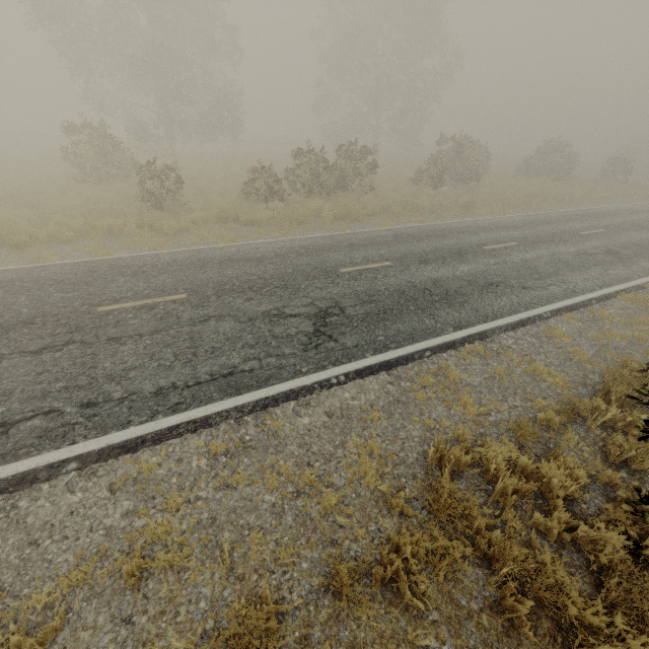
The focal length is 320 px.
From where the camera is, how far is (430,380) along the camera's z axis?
5.60 metres

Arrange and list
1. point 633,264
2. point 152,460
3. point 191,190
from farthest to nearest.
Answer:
point 191,190 > point 633,264 > point 152,460

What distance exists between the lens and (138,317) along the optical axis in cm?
664

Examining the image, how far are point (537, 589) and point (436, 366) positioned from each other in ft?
11.4

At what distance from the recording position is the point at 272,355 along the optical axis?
5.92m

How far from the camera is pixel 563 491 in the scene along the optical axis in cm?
395

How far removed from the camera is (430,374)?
562cm

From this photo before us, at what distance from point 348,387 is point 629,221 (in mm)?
19259

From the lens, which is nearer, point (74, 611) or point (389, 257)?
point (74, 611)

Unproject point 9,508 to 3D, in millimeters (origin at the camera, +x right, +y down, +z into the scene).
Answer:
(-3551, 2076, 3660)

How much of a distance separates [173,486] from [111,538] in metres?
0.74

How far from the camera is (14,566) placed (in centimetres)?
323

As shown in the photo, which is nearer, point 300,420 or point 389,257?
point 300,420

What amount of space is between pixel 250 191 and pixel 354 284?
34.1 feet

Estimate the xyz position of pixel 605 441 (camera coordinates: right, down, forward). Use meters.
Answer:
(4.23, 1.76, 4.88)

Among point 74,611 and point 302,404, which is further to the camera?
point 302,404

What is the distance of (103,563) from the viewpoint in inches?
129

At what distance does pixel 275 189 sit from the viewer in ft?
53.7

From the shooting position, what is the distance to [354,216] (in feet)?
48.5

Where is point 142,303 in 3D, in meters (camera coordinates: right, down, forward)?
(-3.99, -0.46, 7.12)

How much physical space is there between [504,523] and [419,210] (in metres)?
15.7

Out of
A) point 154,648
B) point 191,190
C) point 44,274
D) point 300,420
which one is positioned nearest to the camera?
point 154,648

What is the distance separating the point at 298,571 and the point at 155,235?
11530 millimetres
